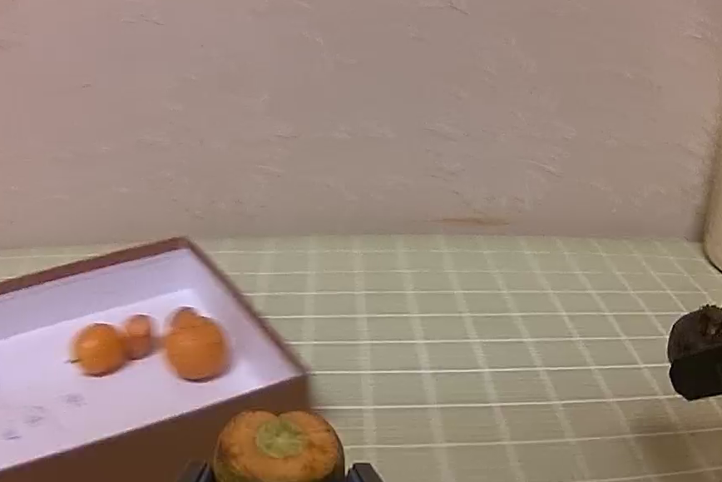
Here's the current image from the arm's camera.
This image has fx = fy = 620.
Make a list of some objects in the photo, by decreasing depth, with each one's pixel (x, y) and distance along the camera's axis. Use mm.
1. small brown round fruit: [138, 329], 391 mm
2. small brown round fruit: [98, 349], 373 mm
3. small brown round fruit: [196, 350], 362 mm

